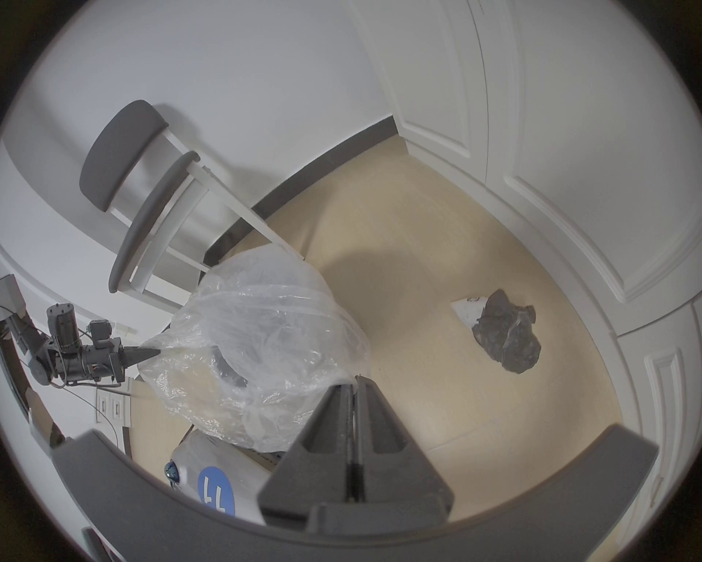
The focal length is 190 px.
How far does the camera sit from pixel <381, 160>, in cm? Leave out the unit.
67.9
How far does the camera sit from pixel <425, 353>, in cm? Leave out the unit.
34.6
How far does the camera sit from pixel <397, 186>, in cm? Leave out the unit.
57.7
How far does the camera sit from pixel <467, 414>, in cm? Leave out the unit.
26.4
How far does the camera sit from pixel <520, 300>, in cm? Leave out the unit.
30.2
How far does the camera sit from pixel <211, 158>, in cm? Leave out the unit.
55.8
